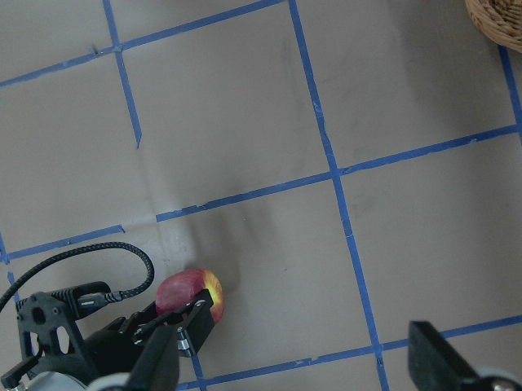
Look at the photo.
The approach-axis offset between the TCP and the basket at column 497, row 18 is 10.5 inches.
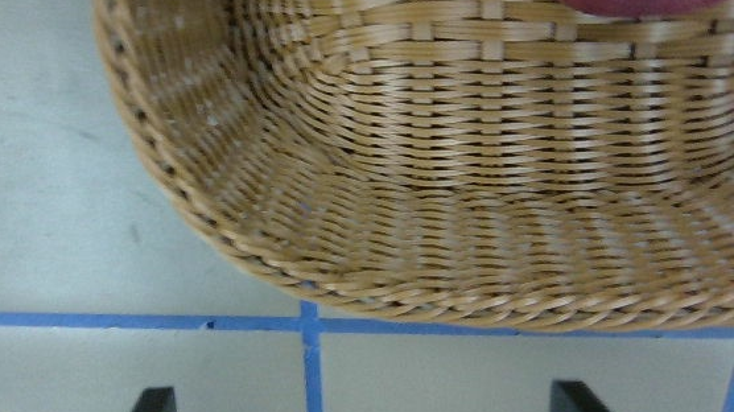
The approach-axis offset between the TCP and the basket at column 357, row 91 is 5.1 inches.
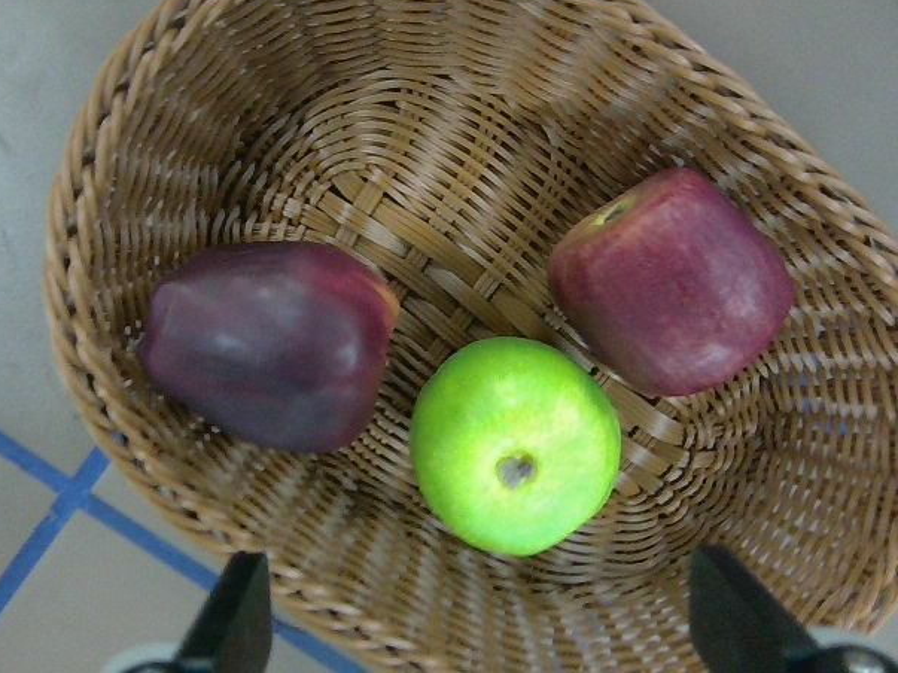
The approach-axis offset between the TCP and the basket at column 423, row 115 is 5.3 inches.
